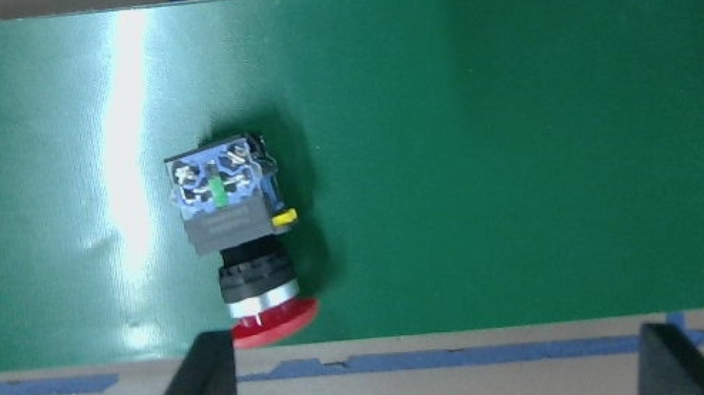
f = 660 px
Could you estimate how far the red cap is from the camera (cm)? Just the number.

26.7

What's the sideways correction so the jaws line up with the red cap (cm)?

left: 5.5

